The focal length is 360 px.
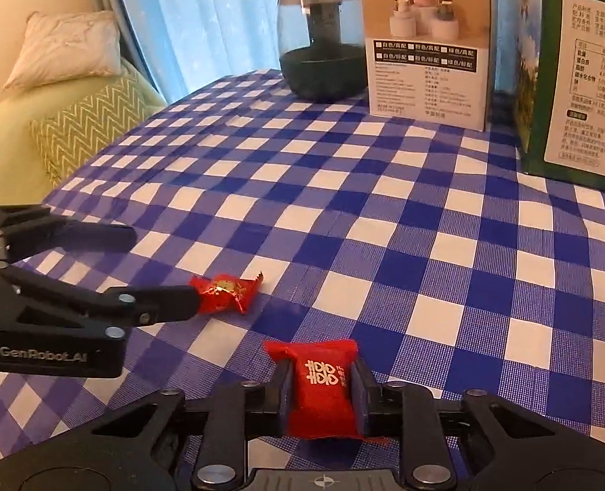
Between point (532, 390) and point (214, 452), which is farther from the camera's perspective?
point (532, 390)

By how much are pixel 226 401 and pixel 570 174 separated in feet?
1.052

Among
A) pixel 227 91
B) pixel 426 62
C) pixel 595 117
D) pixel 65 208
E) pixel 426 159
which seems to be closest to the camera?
pixel 595 117

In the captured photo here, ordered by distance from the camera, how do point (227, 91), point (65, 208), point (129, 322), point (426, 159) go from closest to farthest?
point (129, 322) → point (426, 159) → point (65, 208) → point (227, 91)

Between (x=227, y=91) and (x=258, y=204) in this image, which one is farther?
(x=227, y=91)

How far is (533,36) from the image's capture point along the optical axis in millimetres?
216

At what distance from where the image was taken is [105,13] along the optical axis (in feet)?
3.480

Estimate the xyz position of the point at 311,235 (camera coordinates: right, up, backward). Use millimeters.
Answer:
(6, 7, -253)

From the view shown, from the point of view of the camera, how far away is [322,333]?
196 millimetres

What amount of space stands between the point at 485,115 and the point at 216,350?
13.35 inches

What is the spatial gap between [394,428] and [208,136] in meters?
0.403

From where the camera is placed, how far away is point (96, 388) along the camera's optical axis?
0.189 m

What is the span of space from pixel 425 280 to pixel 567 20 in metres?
0.226

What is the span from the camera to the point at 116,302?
0.135m

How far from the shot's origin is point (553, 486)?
4.1 cm

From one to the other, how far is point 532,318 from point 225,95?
53.3cm

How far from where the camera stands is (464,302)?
19.3cm

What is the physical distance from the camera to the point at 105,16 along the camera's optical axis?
1053 mm

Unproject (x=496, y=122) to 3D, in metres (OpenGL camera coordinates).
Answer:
(0.211, 0.142, -0.352)

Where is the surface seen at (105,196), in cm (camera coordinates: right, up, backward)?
(-21.4, 5.7, -35.8)

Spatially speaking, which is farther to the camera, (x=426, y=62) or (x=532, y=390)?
(x=426, y=62)

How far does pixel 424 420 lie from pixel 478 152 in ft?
0.986

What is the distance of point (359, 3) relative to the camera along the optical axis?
384 millimetres
